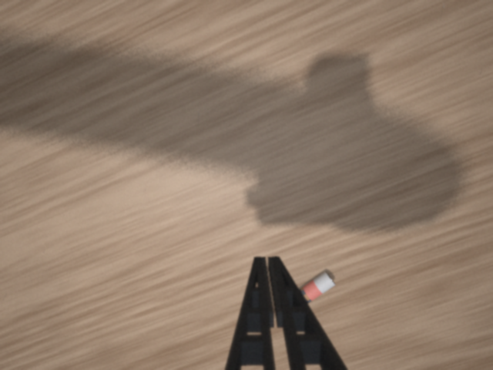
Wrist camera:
Operator: The battery sits on which side of the fingers, left or right? Return JSON.
Robot: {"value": "right"}
Operator: How distant is the spot at [203, 277] from the gripper fingertips in m? Return JSON.
Robot: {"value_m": 0.133}
Operator: Is my hand nearer to the spot at [22, 298] or to the spot at [68, 55]? Return JSON.
Robot: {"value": "spot at [68, 55]"}
Operator: Which direction, up or down in its own view, must the hand go to point right at the battery? Return JSON.
Robot: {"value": "down"}
